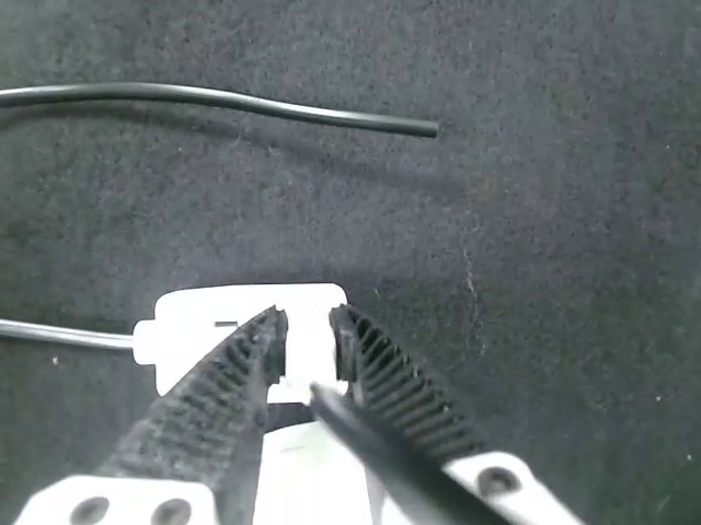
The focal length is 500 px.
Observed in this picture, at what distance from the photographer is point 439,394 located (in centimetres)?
9.7

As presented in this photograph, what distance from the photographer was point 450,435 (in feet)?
0.288

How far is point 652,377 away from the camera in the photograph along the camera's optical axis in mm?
131

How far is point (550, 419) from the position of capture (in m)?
0.132

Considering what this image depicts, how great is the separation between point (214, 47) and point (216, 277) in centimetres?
5.8

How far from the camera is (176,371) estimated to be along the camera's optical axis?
125 millimetres

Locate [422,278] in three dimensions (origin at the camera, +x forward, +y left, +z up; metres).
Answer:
(0.129, -0.020, -0.006)

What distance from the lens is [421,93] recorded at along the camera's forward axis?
0.411 ft

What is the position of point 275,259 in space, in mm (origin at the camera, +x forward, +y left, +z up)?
(129, 18, -1)

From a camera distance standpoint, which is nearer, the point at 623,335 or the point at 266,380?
the point at 266,380

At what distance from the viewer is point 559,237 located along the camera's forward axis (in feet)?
0.420

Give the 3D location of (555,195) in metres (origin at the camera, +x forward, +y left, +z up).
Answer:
(0.127, -0.054, 0.015)

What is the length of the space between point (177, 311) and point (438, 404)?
2.77 inches

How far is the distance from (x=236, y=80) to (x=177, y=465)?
90mm

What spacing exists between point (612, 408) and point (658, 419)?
1.3 cm

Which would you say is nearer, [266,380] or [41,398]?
[266,380]

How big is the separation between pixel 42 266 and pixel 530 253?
0.414 ft

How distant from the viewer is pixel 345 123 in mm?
126

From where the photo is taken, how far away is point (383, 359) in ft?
0.359

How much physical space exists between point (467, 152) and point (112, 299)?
0.325 ft
